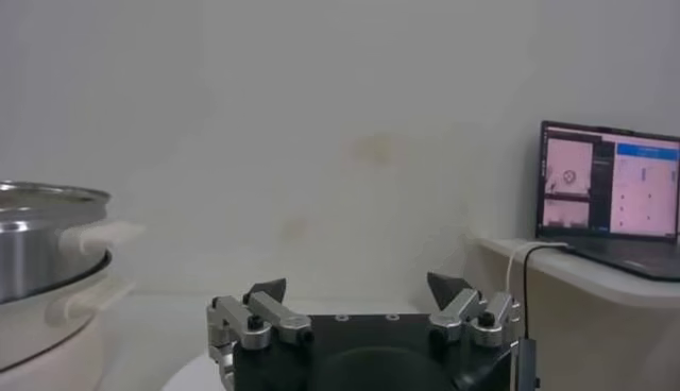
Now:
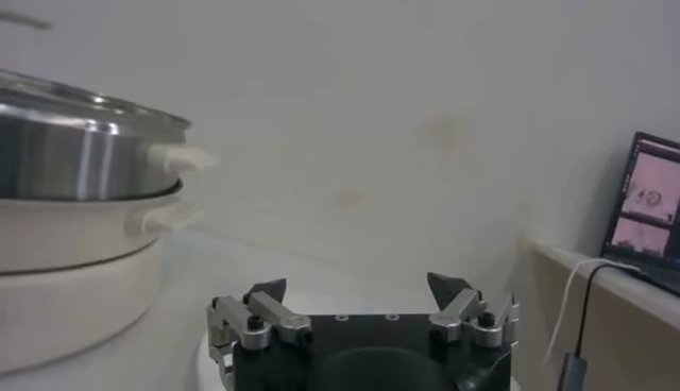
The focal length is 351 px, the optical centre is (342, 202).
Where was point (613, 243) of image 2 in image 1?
[544, 224]
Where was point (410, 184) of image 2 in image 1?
[351, 205]
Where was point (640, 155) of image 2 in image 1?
[549, 141]
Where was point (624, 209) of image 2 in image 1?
[547, 191]
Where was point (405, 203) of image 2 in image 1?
[350, 224]
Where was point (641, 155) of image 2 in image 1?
[550, 141]
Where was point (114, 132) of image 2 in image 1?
[22, 228]
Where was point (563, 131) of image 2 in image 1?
[480, 130]
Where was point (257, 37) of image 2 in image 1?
[177, 91]
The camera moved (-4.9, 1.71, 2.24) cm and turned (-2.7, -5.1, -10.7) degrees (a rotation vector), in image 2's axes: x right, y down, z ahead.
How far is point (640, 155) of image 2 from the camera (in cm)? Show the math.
Match in image 1: (549, 141)
Lens distortion: small
With the camera's turn undone = (549, 141) rotated by (2.7, 5.1, 10.7) degrees = (605, 165)
Parallax in x = 605 - 640 = -35 px
Pixels from centre = 605 - 342 = 263 px
Depth = (focal length × move right - pixels from centre × move ahead) / parallax = (351 × (-4.9) - 263 × 2.24) / (-35) = (-1719.9 - 589.12) / (-35) = -2309.02 / (-35) = 66.0 cm
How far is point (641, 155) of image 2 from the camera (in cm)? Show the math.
Match in image 1: (550, 141)
Lens distortion: small
With the camera's turn undone = (550, 141) rotated by (2.7, 5.1, 10.7) degrees = (606, 165)
Parallax in x = 606 - 641 = -35 px
Pixels from centre = 606 - 342 = 264 px
Depth = (focal length × move right - pixels from centre × move ahead) / parallax = (351 × (-4.9) - 264 × 2.24) / (-35) = (-1719.9 - 591.36) / (-35) = -2311.26 / (-35) = 66.0 cm
